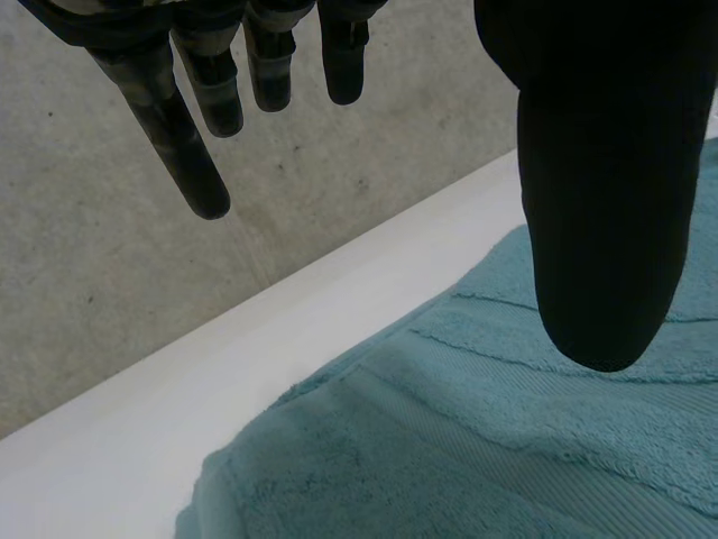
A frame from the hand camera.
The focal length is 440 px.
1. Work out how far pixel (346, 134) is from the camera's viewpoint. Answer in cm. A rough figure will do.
Its depth is about 71 centimeters.
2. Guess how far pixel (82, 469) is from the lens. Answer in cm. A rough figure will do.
40 centimeters, roughly.
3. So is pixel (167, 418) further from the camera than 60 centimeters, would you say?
No
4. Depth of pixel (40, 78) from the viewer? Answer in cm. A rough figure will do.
52 centimeters from the camera.
